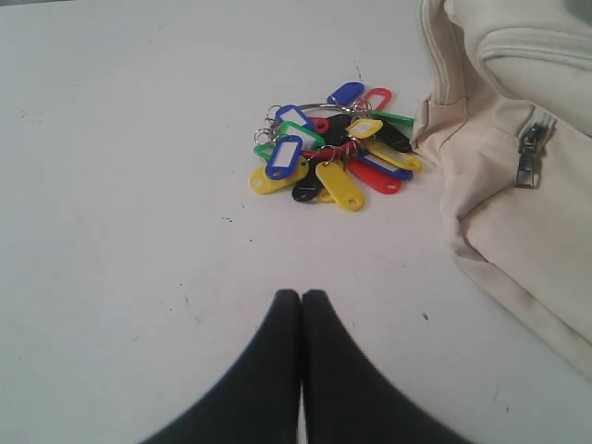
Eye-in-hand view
As far as I can tell, the spot at pixel 588,189 is 266 millimetres from the camera.
Measured from the camera, the spot at pixel 514,429 is 214 millimetres away.
Measured in 3D, the distance from the spot at pixel 214,274 to the spot at pixel 588,189 is 228 millimetres.
Between the spot at pixel 253,55 and the spot at pixel 118,323, the nearer to the camera turns out to be the spot at pixel 118,323.
The spot at pixel 253,55 and the spot at pixel 514,429 are 426 millimetres apart.
